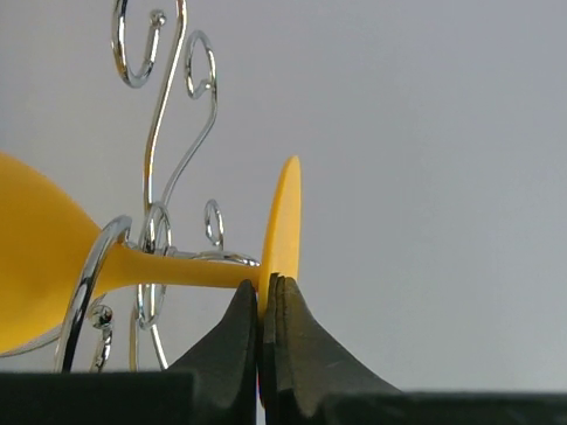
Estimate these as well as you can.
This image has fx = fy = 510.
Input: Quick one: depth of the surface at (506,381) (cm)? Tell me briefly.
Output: From the lens, the surface at (506,381) is about 3.5 cm away.
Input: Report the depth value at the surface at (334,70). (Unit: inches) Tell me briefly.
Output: Relative to the camera, the surface at (334,70) sits at a depth of 24.5 in.
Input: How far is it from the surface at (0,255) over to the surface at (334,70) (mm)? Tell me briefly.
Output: The Euclidean distance from the surface at (0,255) to the surface at (334,70) measures 536 mm.
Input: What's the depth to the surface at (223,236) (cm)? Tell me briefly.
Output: The z-distance from the camera to the surface at (223,236) is 65.3 cm.
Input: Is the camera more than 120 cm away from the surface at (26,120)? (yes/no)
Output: no
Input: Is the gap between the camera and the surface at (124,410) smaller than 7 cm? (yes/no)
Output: yes
